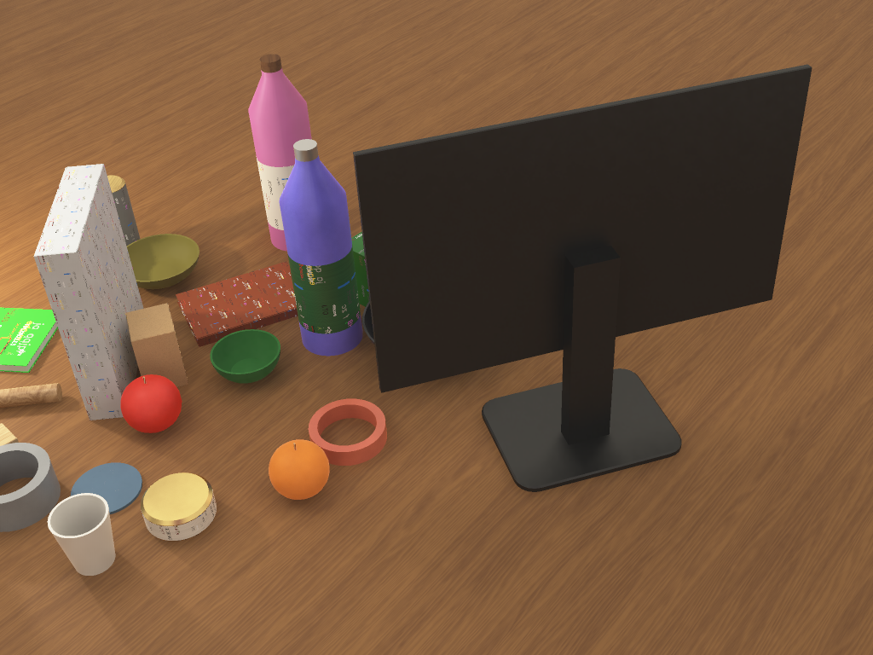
What's the range from the camera to the coaster at (x=111, y=484)?
The photo places the coaster at (x=111, y=484) at a depth of 4 ft.
When you look at this picture and think about how far things are from the camera, which would you say is nearer, the bottle at (x=320, y=255) or the monitor at (x=577, y=254)?
Of the bottle at (x=320, y=255) and the monitor at (x=577, y=254), the shallower in depth is the monitor.
In this image, is the bottle at (x=320, y=255) narrower than 0.4 ft?
yes
